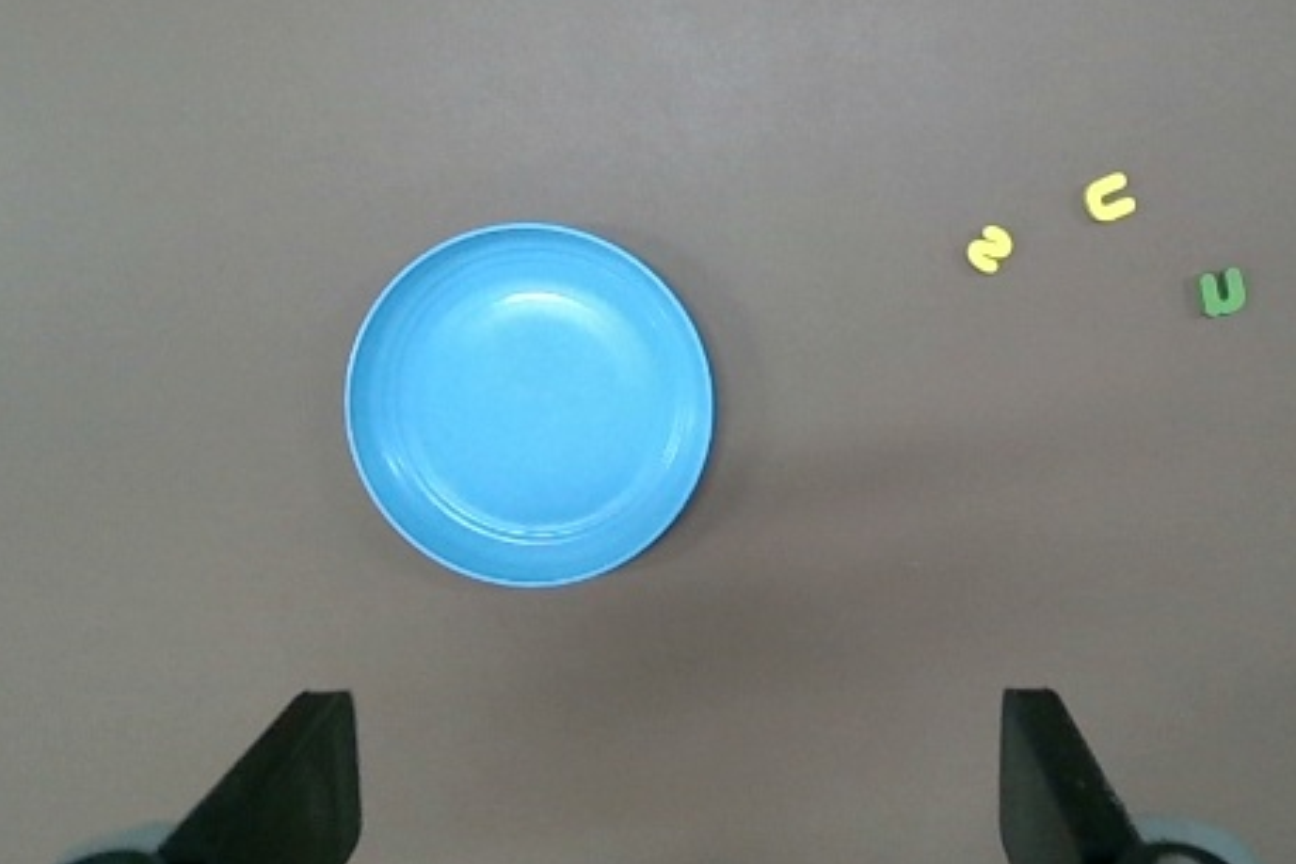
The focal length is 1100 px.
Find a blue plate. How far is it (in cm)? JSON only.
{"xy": [526, 371], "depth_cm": 60.5}
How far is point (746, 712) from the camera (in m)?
0.627
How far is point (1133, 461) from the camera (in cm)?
61.8
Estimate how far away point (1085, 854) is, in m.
0.113
